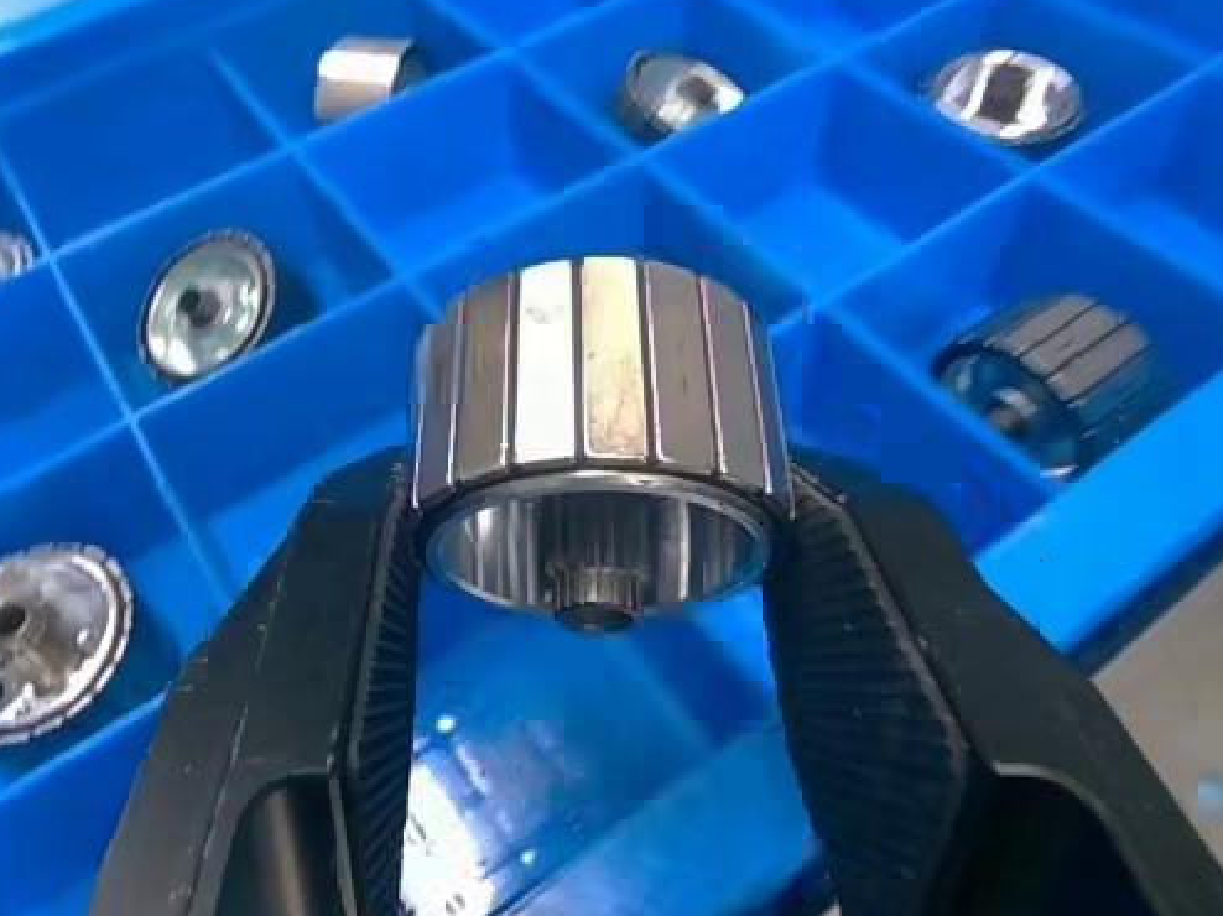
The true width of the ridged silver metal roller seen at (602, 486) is 31 millimeters.
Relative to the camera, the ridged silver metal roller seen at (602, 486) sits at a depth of 77 millimeters.
